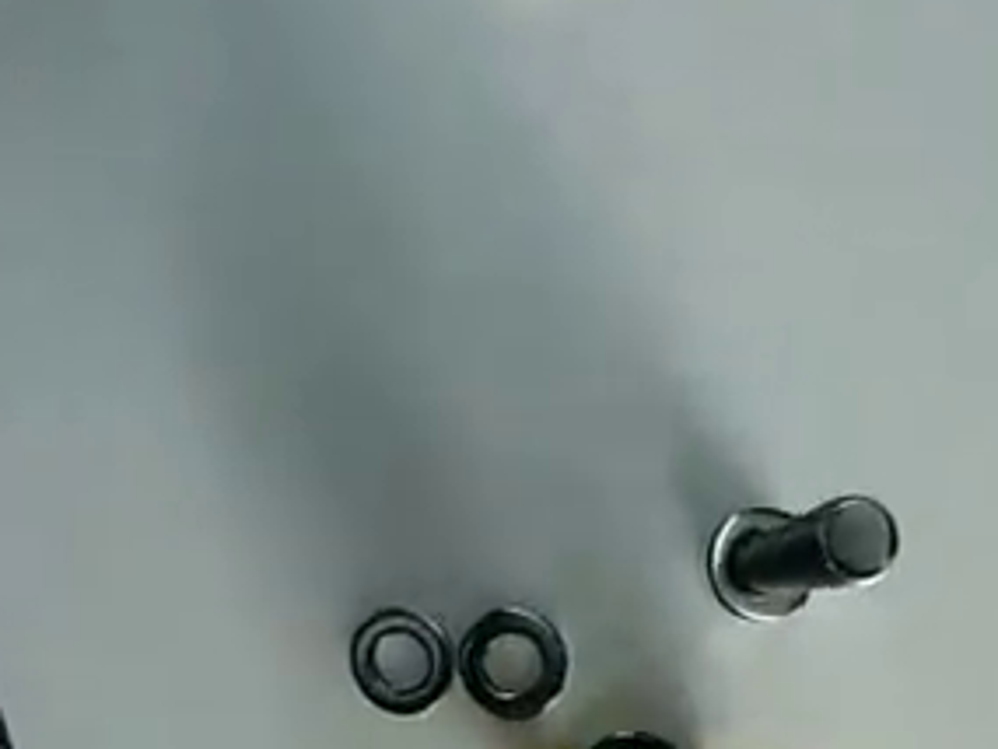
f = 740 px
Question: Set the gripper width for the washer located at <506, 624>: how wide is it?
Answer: 1.9 centimeters, roughly.

